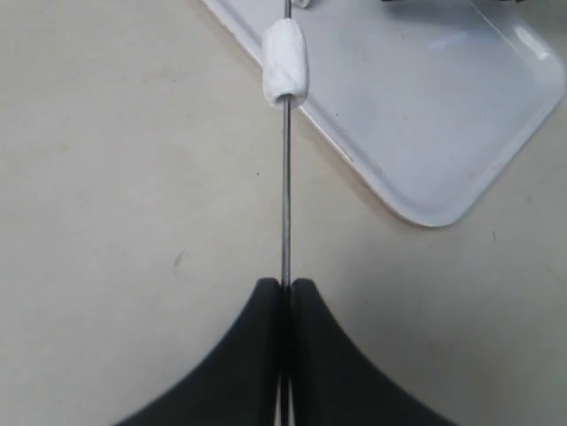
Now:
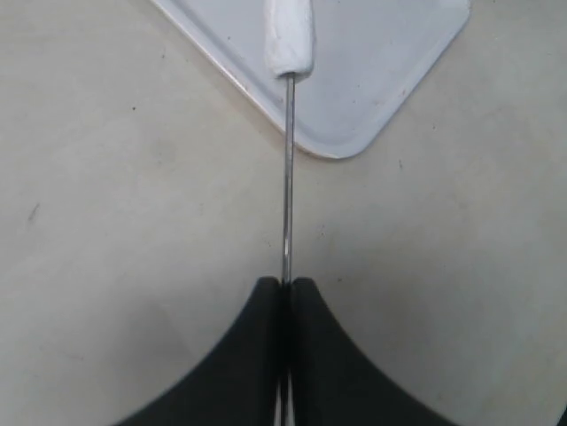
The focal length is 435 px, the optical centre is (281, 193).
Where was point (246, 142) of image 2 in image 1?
[348, 207]
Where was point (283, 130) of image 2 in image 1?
[381, 197]
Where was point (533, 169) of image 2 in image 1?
out of view
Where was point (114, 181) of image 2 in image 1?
[239, 236]
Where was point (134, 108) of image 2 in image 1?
[258, 174]
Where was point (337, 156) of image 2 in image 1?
[432, 224]
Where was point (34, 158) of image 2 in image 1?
[181, 214]
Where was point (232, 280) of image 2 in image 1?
hidden
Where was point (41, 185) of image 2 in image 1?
[184, 237]
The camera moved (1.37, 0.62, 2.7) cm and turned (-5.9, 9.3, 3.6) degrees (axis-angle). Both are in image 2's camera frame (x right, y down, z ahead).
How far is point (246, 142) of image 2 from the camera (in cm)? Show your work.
Same point in image 1: (348, 207)
Lens distortion: small
Corrected for the turn = (348, 207) rotated by (5.9, -9.3, -3.6) degrees = (276, 160)
Disparity in x = 276 - 246 = 30 px
Pixels from centre = 276 - 281 = -5 px
Depth = (focal length · move right - pixels from centre · move ahead) / disparity = (435 · 1.37 - (-5) · 2.7) / 30 = (595.95 - (-13.5)) / 30 = 609.45 / 30 = 20.3 cm
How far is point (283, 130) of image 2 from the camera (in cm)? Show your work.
Same point in image 1: (381, 197)
Lens distortion: small
Corrected for the turn = (381, 197) rotated by (5.9, -9.3, -3.6) degrees = (308, 148)
Disparity in x = 308 - 283 = 25 px
Pixels from centre = 308 - 281 = 27 px
Depth = (focal length · move right - pixels from centre · move ahead) / disparity = (435 · 1.37 - 27 · 2.7) / 25 = (595.95 - 72.9) / 25 = 523.05 / 25 = 20.9 cm
